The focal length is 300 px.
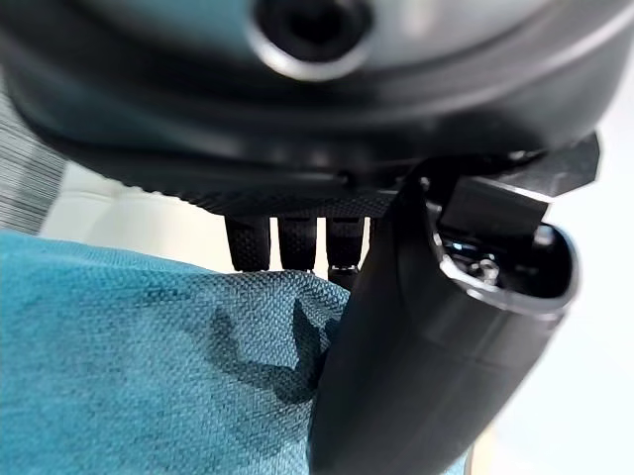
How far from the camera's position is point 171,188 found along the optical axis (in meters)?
0.065

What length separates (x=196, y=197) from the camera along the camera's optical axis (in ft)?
0.242

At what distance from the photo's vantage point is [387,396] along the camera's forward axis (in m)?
0.081

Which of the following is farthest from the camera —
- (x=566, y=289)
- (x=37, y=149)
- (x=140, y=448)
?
(x=37, y=149)

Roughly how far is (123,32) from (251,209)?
0.050m

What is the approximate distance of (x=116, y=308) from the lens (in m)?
0.105

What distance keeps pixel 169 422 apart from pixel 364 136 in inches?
4.25

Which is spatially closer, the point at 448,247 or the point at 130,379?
the point at 448,247

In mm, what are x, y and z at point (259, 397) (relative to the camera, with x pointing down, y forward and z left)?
(52, 106, 25)

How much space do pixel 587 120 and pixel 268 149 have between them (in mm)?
62

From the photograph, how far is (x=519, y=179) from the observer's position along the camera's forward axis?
63mm

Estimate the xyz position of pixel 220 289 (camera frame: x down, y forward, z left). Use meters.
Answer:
(0.014, 0.107, 0.040)

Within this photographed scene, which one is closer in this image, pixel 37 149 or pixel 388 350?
pixel 388 350

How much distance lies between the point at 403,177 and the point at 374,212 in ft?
0.079

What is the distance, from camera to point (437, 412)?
0.254ft

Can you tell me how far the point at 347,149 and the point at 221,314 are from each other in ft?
0.252

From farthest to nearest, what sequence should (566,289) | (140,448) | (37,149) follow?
(37,149) > (140,448) > (566,289)

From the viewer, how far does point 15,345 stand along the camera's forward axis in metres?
0.097

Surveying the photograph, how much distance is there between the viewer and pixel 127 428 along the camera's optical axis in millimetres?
98

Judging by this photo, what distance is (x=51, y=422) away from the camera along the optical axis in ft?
0.313

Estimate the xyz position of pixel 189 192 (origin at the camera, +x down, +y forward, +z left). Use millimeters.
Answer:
(-13, 70, 33)
